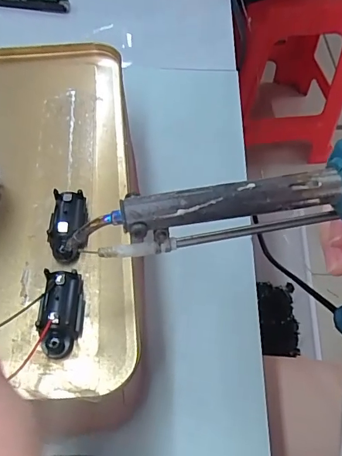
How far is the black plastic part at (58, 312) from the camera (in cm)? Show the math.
Edge pixels: (64, 270), (55, 359)
True size ≈ 3.8 cm
Size in the image = √((64 - 55)² + (359 - 270)²) = 89 px
Focal length ≈ 430 px
Depth = focal length · true size / size in the image = 430 · 3.8 / 89 = 18.4 cm
